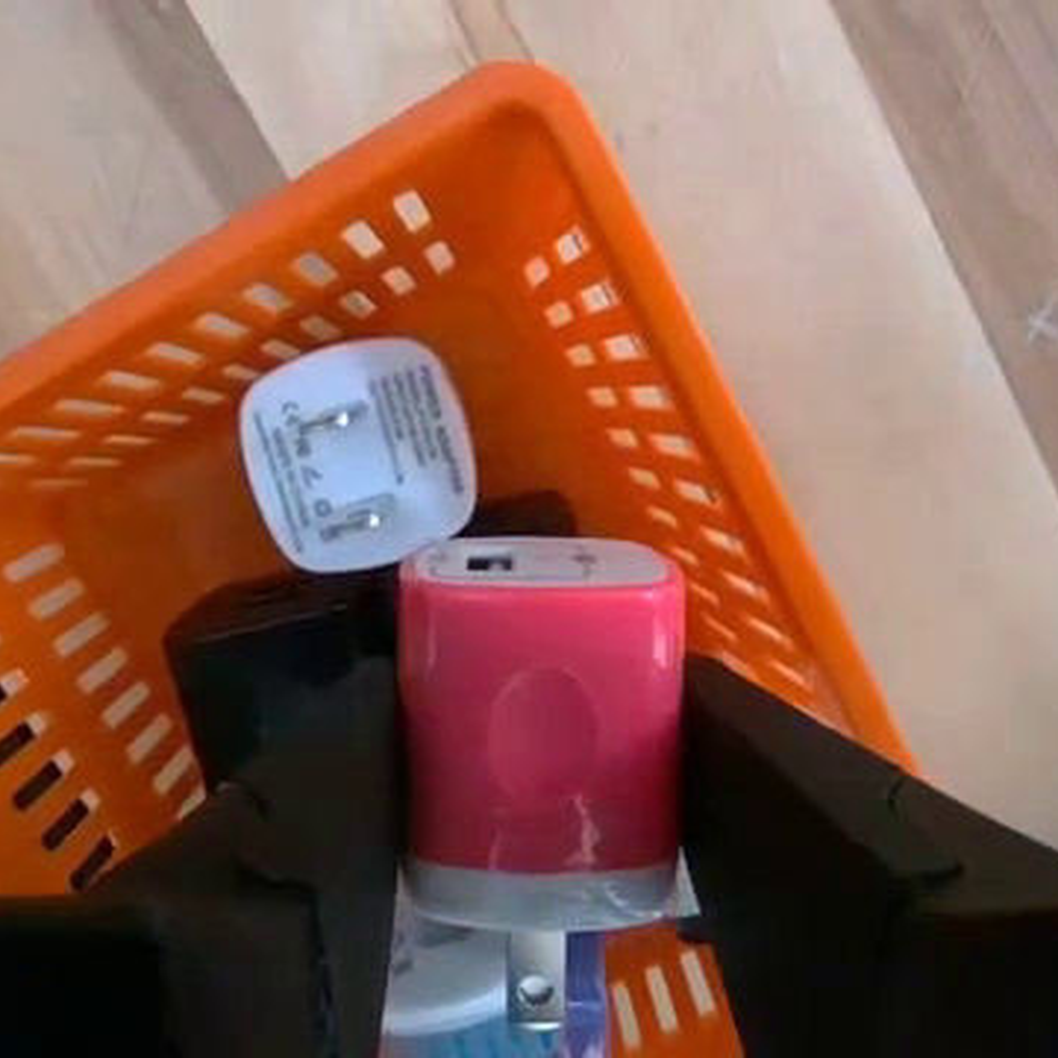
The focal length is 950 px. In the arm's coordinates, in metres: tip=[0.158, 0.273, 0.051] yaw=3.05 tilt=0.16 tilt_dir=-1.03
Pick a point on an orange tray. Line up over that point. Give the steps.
Orange tray: at (89, 442)
Going straight down, the gripper lands at: (557, 695)
Offset right in the image ≈ -0.070 m
Offset up in the image ≈ 0.025 m
Image right, in the arm's axes = (cos(yaw), sin(yaw)) = (cos(3.05), sin(3.05)) = (-0.996, 0.091)
Image up, in the arm's axes = (-sin(yaw), cos(yaw)) = (-0.091, -0.996)
Move = offset right · image right + offset up · image up = -0.070 · (-0.996, 0.091) + 0.025 · (-0.091, -0.996) = (0.067, -0.031) m
Goal = tip + move = (0.158, 0.273) + (0.067, -0.031) = (0.225, 0.242) m
Length of the move = √(0.067² + (-0.031)²) = 0.074 m
Lined up to begin with (within 0.02 m)? 0.074 ≥ 0.02, so no
